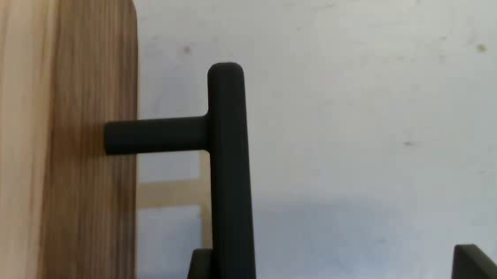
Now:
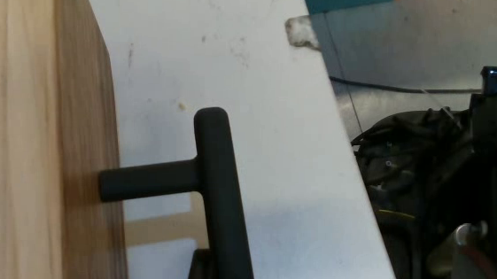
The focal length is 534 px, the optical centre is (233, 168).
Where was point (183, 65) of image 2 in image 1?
[477, 4]
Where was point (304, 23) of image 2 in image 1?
out of view
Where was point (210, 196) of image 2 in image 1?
moved
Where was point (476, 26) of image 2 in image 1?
out of view
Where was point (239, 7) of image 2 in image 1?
out of view
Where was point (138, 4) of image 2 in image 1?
out of view
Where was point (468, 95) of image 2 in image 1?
out of view
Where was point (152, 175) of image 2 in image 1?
moved
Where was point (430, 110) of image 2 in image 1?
out of view
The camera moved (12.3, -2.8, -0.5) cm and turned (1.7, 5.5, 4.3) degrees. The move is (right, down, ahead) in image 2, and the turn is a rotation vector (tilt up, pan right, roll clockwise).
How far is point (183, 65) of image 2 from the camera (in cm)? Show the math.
Same point in image 1: (477, 4)
Lens distortion: small
Without the rotation = (477, 4) rotated by (-1.7, -5.5, -4.3) degrees = (404, 12)
Parallax in x = 404 - 183 = 221 px
Pixels from centre = 404 - 233 = 171 px
Depth = (focal length * move right - pixels from centre * move ahead) / parallax = (534 * 12.3 - 171 * (-0.5)) / 221 = (6568.2 - (-85.5)) / 221 = 6653.7 / 221 = 30.1 cm
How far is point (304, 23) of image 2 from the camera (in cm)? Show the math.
Same point in image 1: out of view, so can't triangulate
Depth ~ 31.4 cm
